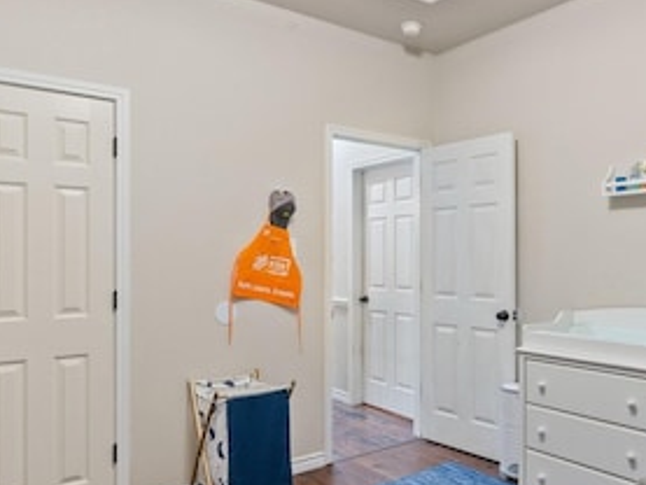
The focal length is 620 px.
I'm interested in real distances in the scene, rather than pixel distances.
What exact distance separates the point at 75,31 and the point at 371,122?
5.69 feet

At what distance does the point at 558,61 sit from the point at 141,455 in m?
3.07

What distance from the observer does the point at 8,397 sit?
2914mm

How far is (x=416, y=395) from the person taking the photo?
174 inches

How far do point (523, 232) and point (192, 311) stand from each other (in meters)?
1.95

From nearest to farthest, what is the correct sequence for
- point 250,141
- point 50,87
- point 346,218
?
point 50,87 < point 250,141 < point 346,218

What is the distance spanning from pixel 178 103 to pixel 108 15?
19.6 inches

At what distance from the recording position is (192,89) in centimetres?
339

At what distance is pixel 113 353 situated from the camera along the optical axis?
3.14 metres

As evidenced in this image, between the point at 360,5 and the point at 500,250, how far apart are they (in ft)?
5.38

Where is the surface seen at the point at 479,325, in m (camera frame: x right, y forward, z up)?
(1.00, 3.80, -0.53)

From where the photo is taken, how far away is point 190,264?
11.0ft

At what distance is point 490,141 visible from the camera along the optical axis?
374 cm

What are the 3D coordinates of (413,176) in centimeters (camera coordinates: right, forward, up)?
(71, 465, 50)

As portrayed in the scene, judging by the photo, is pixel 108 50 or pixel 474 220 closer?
pixel 108 50

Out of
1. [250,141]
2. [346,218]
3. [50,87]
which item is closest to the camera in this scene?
[50,87]

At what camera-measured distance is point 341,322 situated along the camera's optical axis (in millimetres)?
5479

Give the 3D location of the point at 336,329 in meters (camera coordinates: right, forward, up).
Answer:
(0.16, 5.53, -0.79)

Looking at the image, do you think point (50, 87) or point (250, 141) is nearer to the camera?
point (50, 87)

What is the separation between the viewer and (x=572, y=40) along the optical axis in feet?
11.0

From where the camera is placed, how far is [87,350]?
3081 mm

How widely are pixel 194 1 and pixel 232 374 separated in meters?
1.98

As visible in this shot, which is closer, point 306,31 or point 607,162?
point 607,162
